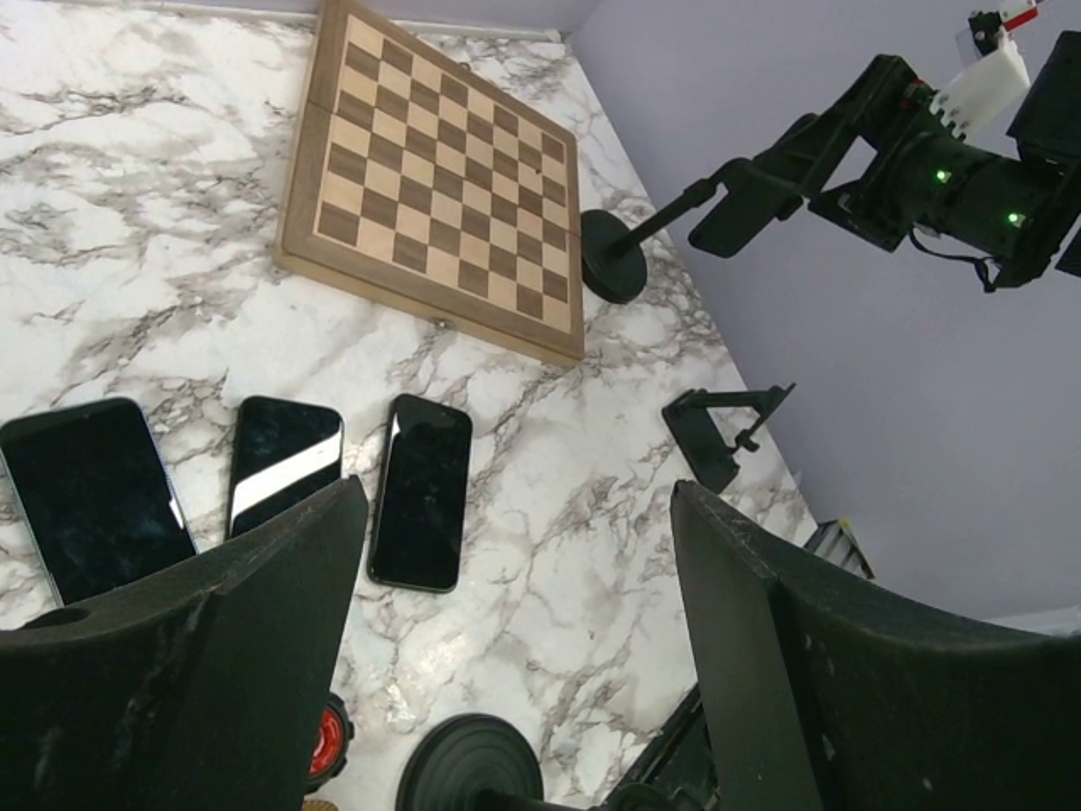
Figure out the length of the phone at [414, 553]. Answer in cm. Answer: 14.3
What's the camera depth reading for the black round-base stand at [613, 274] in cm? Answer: 72.4
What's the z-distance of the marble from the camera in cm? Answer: 46.5
